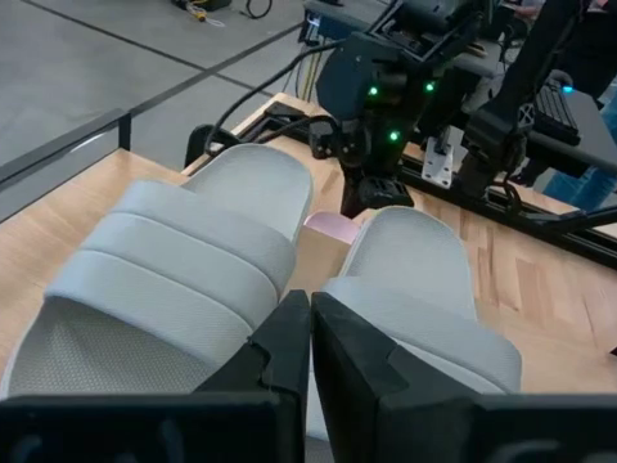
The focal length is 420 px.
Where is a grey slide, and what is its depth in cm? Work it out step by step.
Pixel: (401, 275)
Edge pixels: (356, 238), (519, 353)
Apparent span = √((519 − 356)² + (353 − 238)²) = 199 px
Physical span ≈ 11.3 cm
Depth = focal length × physical span / apparent span = 420 × 11.3 / 199 = 23.8 cm
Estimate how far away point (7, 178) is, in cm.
23.8
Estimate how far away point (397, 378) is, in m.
0.06
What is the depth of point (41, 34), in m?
2.53
